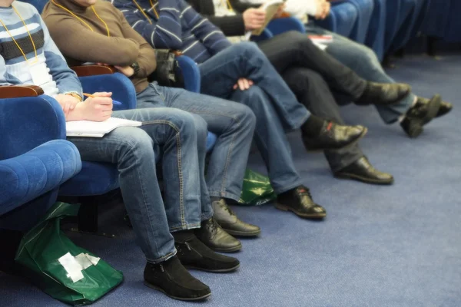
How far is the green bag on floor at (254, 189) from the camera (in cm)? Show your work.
Opposite edges: (249, 169), (249, 205)
True span ~ 15.9 cm
Span in the image = 205 - 169 = 36 px
Focal length ~ 1140 px
Distance = focal length * true span / span in the image = 1140 * 15.9 / 36 = 503.5 cm
